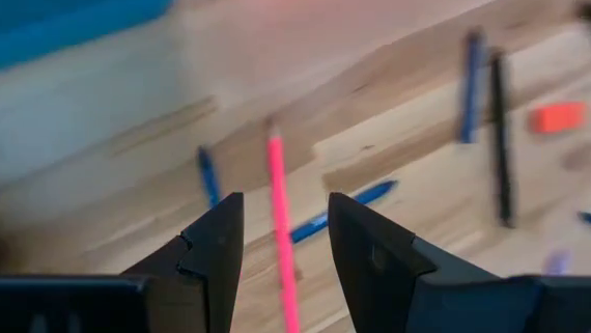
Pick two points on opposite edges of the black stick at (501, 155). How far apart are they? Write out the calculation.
Real size ≈ 14.4 cm
Edge pixels: (496, 50), (506, 226)
Size in pixels = √((506 - 496)² + (226 - 50)²) = 176 px
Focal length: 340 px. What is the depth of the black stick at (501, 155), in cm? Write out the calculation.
Distance from the camera = focal length · real size / size in pixels = 340 · 14.4 / 176 = 27.8 cm
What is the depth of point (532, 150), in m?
0.277
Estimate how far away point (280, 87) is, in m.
0.220
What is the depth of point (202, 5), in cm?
20.3
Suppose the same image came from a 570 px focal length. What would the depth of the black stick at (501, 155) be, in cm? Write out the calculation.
Distance from the camera = focal length · real size / size in pixels = 570 · 14.4 / 176 = 46.6 cm
